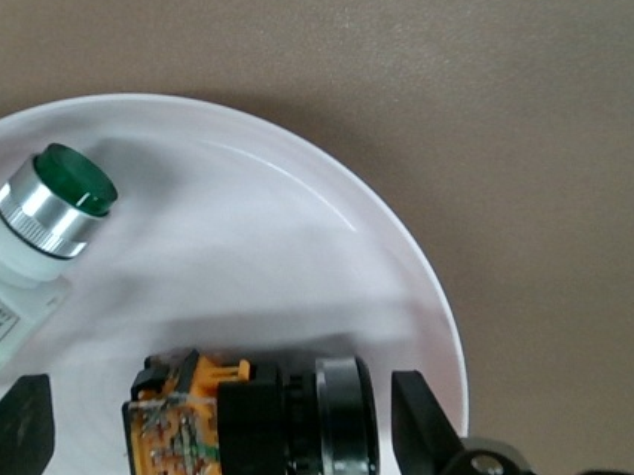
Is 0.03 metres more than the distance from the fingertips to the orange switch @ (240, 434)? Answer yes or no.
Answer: yes
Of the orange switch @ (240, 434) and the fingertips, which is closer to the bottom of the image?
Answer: the orange switch @ (240, 434)
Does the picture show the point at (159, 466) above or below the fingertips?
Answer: below
